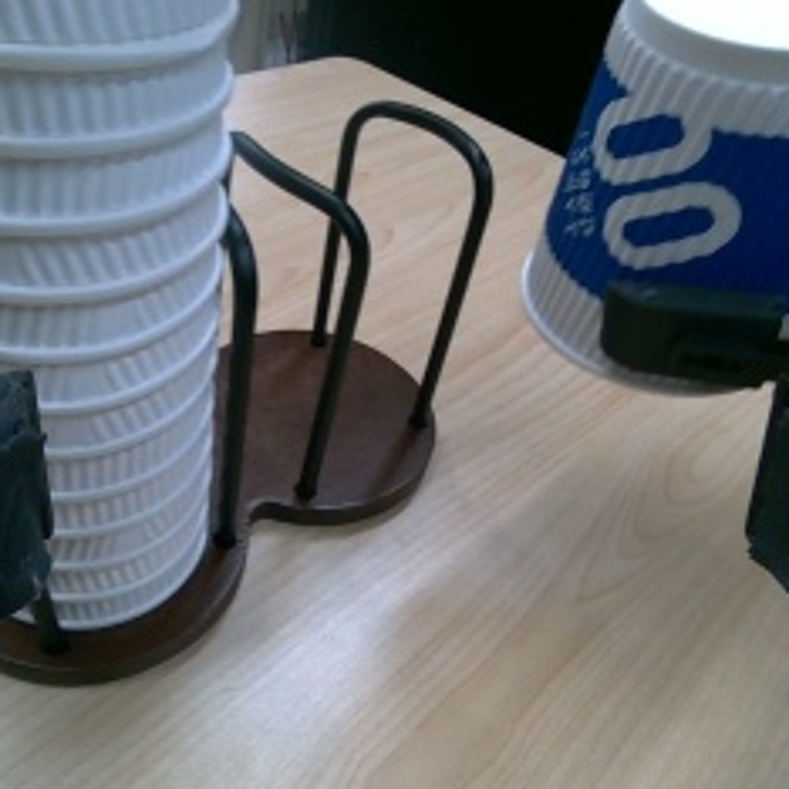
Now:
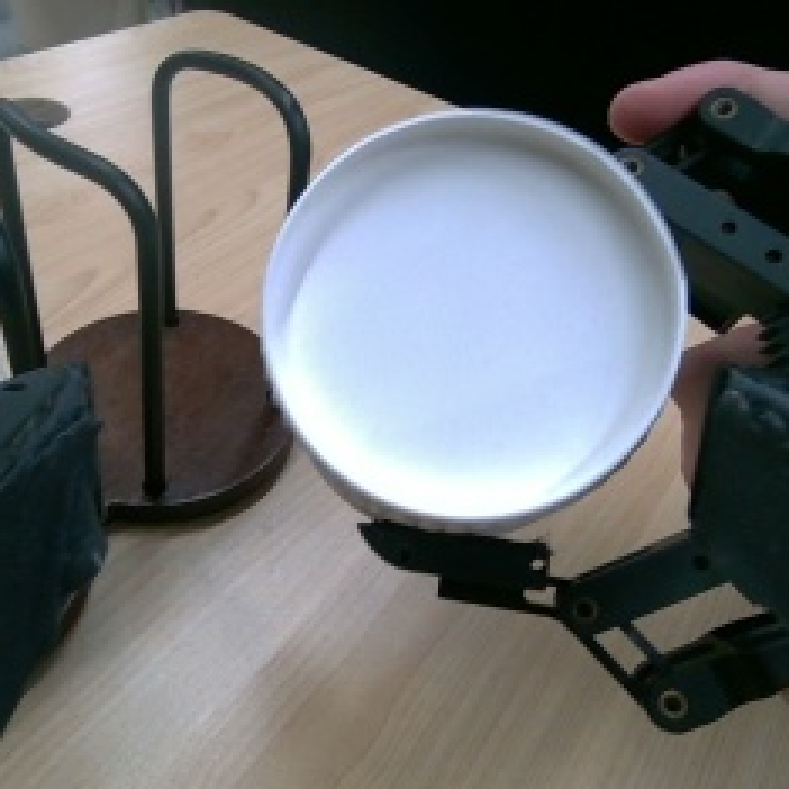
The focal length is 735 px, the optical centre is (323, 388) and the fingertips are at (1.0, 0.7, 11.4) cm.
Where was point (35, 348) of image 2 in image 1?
[252, 351]
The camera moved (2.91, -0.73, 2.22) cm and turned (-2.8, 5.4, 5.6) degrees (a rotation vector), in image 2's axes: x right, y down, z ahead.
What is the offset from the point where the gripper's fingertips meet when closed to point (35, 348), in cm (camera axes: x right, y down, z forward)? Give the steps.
In image 1: (252, 351)
Lens distortion: small
Corrected for the turn = (252, 351) rotated by (2.8, -5.4, -5.6) degrees = (176, 325)
Disparity in x = 176 - 35 = 141 px
Pixels from centre = 176 - 323 = -147 px
Depth = (focal length × move right - pixels from centre × move ahead) / disparity = (735 × 2.91 - (-147) × 2.22) / 141 = (2138.85 - (-326.34)) / 141 = 2465.19 / 141 = 17.5 cm
Right of the camera = (x - centre x) × depth / focal length = (35 - 323) × 17.5 / 735 = -6.9 cm
Down from the camera = (y - centre y) × depth / focal length = (348 - 388) × 17.5 / 735 = -1.0 cm
From the fingertips = (right, down, depth) - fingertips = (-6.9, -1.0, 17.5) - (1.0, 0.7, 11.4) = (-7.9, -1.7, 6.1) cm
Between the fingers? no
